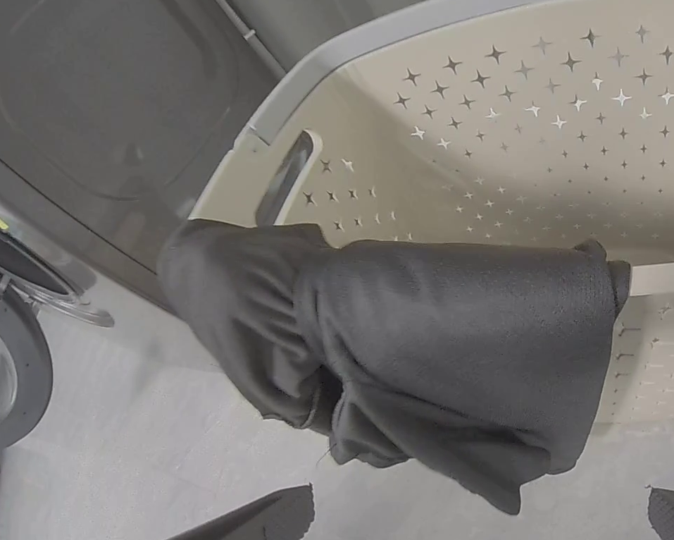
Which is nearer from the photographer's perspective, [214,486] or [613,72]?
[613,72]

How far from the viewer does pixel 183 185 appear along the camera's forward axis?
0.456m

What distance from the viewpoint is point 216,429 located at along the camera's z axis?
694mm

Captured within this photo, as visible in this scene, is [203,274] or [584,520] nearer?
[203,274]

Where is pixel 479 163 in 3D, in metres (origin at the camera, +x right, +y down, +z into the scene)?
(0.149, -0.120, 0.375)

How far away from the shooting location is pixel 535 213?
1.308ft

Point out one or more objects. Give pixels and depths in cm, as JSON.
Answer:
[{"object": "garment", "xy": [429, 360], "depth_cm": 14.0}]

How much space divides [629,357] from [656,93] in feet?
0.777

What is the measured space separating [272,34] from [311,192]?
42.4 centimetres

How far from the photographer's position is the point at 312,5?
0.610m

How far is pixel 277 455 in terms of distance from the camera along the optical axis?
565 mm

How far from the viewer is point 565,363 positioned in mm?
116

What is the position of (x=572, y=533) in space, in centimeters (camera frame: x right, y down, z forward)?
(22.0, 27.4, 26.1)

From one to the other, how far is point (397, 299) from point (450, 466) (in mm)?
106

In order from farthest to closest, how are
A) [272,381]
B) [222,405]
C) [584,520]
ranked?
[222,405]
[584,520]
[272,381]

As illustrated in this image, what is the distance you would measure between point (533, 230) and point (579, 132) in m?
0.166

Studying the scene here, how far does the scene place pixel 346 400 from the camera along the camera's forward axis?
0.538 feet

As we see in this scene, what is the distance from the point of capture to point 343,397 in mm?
169
